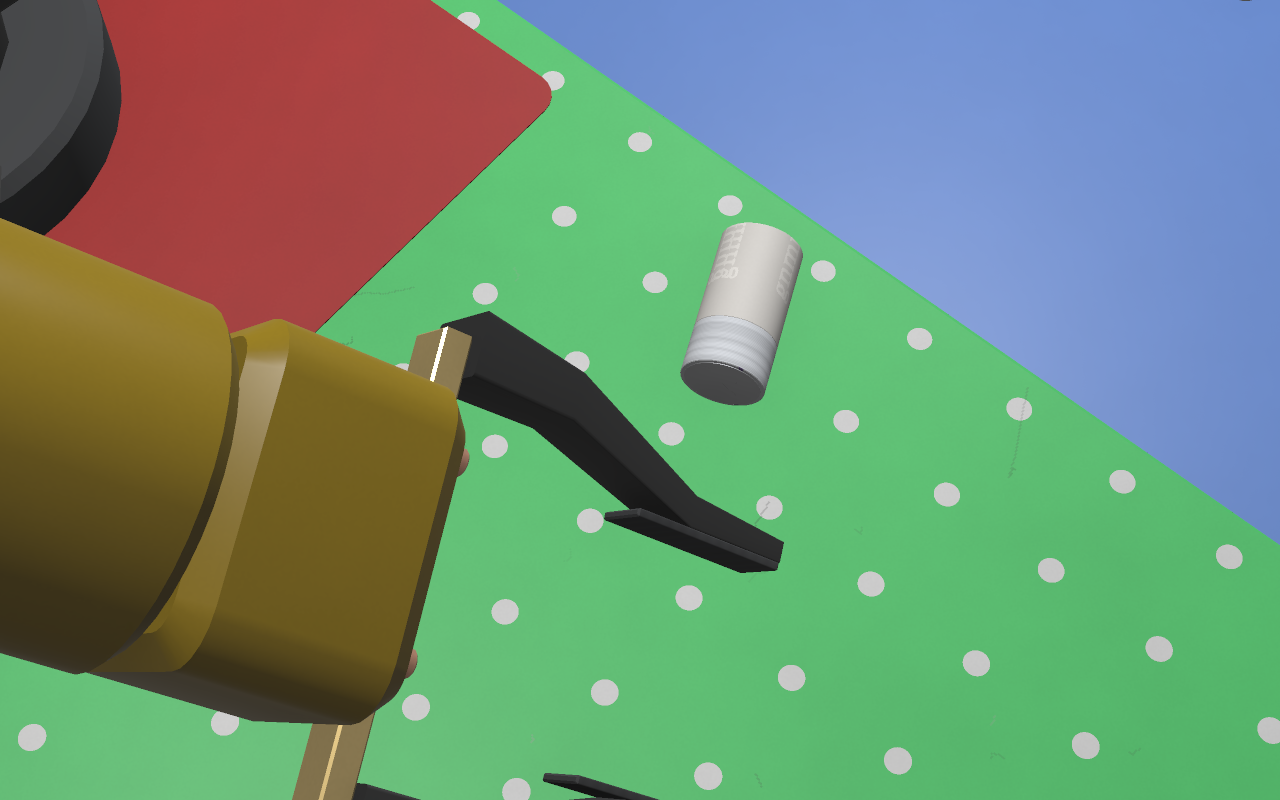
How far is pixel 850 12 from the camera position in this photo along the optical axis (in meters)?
1.788

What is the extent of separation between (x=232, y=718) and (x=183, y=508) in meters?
0.285

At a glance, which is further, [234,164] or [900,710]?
[234,164]

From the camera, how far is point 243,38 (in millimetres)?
673

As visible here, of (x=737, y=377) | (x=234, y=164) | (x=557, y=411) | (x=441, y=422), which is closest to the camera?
(x=441, y=422)

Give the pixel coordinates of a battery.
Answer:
(742, 314)

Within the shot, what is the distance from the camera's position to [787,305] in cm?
61.2

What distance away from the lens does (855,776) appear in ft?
1.841

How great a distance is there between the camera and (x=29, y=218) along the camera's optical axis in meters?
0.620

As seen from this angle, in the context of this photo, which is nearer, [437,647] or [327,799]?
[327,799]

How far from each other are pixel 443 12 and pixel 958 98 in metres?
1.128

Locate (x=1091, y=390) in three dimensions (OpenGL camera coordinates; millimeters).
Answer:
(361, 8, -1617)

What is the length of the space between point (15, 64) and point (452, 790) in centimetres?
26.2

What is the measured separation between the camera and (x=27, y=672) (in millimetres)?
570

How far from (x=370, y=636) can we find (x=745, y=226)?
1.062 feet

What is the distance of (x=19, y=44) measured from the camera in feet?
2.057

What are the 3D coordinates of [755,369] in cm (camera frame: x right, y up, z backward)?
(3.4, 0.9, -59.4)

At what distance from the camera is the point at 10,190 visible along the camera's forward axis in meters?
0.606
